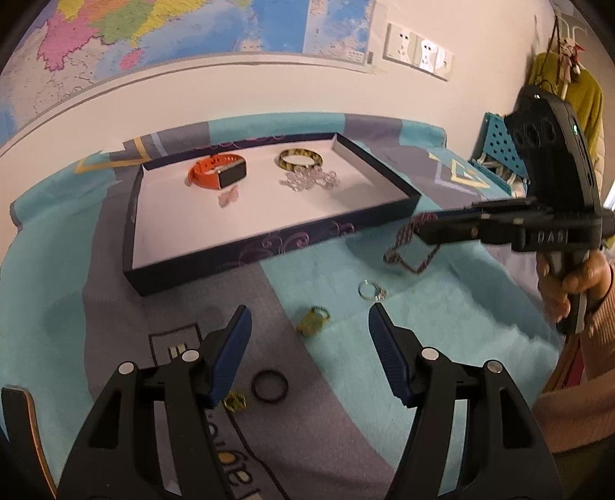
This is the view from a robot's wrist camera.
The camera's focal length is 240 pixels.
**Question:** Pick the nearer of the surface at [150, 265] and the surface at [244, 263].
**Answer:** surface at [150, 265]

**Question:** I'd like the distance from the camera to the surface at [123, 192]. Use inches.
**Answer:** 9.1

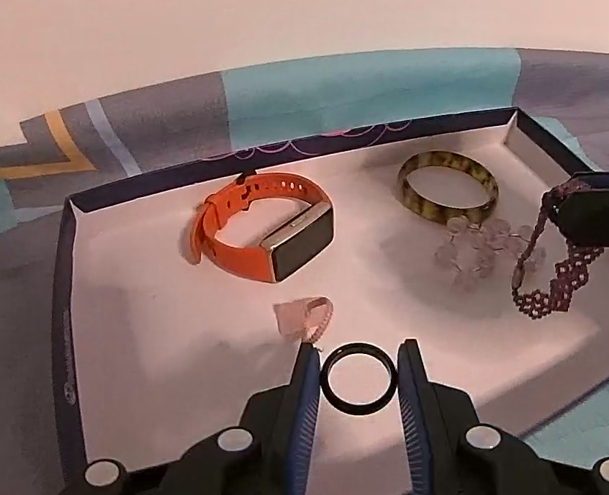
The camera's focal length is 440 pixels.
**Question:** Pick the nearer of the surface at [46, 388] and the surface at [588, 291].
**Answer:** surface at [46, 388]

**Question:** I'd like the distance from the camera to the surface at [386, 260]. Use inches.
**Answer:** 8.6

